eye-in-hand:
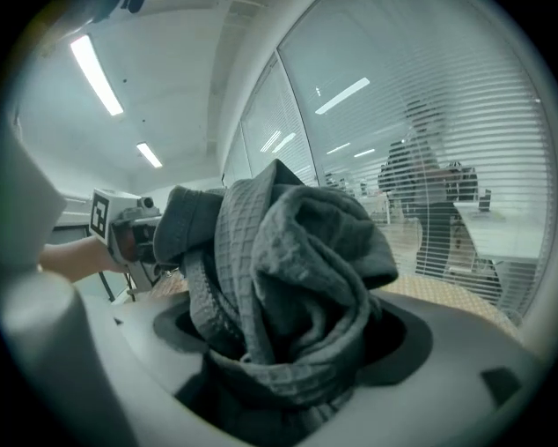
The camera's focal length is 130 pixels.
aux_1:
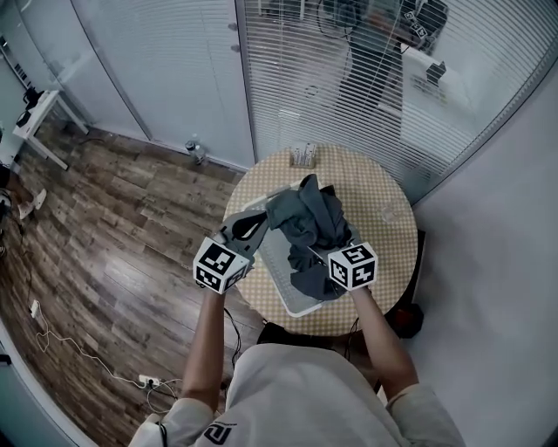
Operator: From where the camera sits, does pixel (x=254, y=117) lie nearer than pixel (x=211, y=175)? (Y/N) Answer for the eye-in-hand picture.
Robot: Y
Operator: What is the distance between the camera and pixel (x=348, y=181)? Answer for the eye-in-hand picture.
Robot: 0.63 m
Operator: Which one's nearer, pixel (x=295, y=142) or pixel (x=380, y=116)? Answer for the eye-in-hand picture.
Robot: pixel (x=380, y=116)
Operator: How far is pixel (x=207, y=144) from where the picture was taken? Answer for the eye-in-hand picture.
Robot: 3.26 m
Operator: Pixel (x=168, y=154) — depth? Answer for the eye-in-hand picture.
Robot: 2.93 m
